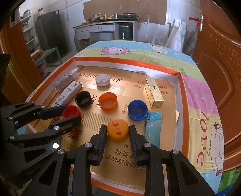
What's the depth of the yellow cap located at (118, 132) in this frame? Give it in meters. 0.113
What's the depth of the gold box located at (154, 92) in this frame? Give it in meters. 0.143
What's the depth of the surface at (97, 59) in this frame? Give it in meters. 0.220
What's the depth of the surface at (181, 53) in this frame? Give it in meters. 0.340
What's the depth of the surface at (161, 131) in this frame? Give it in meters. 0.122
What's the depth of the surface at (162, 40) in this frame? Give it in meters. 1.353
How far back from the lens is the surface at (139, 117)? Give it in meters. 0.132
The surface at (171, 48) is how far from the camera? Give it in meters. 0.954
